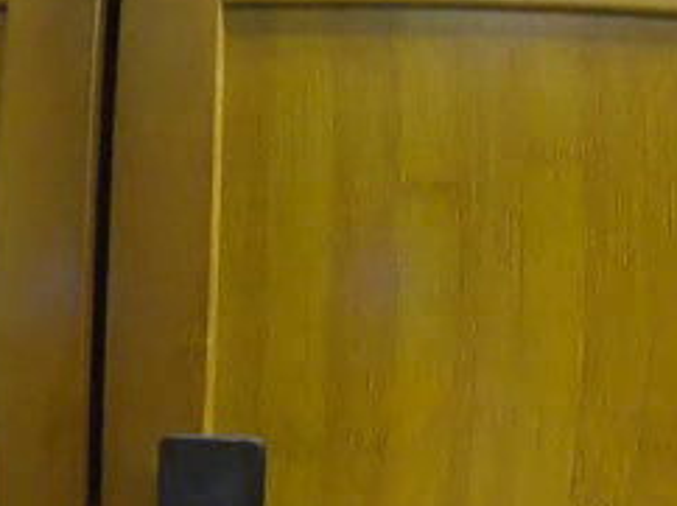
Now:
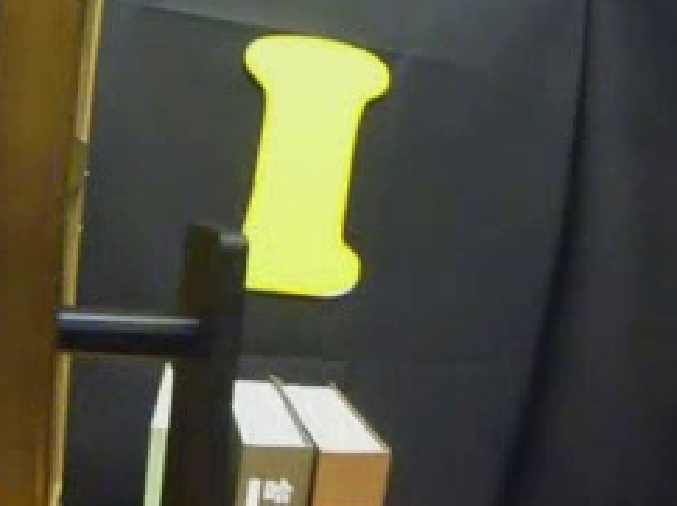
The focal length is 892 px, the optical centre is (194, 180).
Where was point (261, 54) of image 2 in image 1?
out of view
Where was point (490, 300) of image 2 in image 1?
out of view
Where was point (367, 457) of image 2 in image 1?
out of view
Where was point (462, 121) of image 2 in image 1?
out of view
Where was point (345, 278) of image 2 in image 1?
out of view
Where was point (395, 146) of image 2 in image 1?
out of view
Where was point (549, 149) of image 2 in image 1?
out of view
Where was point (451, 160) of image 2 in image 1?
out of view
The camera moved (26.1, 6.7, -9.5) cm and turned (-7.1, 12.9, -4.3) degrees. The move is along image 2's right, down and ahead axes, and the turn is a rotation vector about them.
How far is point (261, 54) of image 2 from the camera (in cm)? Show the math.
In image 1: out of view, so can't triangulate
Depth ≈ 100.3 cm
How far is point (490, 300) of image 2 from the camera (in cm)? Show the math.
In image 1: out of view, so can't triangulate
Depth ≈ 105.2 cm
